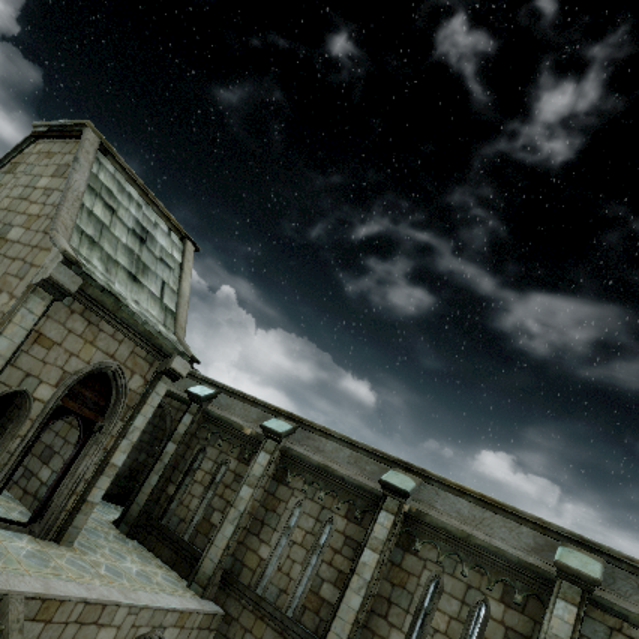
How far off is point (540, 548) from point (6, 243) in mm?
12849

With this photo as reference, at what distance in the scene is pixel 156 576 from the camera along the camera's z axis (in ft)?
38.0

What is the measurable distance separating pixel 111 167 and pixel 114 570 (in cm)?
940

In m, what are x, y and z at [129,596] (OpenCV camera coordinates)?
(-3.84, 5.55, 9.32)

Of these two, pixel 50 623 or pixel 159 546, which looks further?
pixel 159 546

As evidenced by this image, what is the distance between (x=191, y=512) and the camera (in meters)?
13.7

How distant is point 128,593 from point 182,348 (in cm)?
522

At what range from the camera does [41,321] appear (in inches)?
335

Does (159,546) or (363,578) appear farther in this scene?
(159,546)

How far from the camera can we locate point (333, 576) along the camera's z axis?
11.6 metres

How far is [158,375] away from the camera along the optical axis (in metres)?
11.2

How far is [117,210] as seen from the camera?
11042mm

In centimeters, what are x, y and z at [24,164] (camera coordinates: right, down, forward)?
(-737, -387, 1122)

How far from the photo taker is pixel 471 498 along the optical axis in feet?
37.4

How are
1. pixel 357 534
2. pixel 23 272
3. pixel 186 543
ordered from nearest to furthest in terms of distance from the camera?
pixel 23 272
pixel 357 534
pixel 186 543

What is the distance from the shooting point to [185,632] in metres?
10.7

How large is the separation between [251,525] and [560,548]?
726cm

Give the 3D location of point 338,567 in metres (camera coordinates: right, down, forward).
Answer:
(0.38, 5.96, 11.69)

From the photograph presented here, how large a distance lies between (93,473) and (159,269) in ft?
17.0

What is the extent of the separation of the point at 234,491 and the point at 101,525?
3938 millimetres

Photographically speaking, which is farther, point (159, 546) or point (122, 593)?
point (159, 546)

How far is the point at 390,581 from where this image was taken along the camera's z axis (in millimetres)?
11194

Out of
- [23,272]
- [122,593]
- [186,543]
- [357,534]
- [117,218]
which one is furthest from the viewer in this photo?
[186,543]
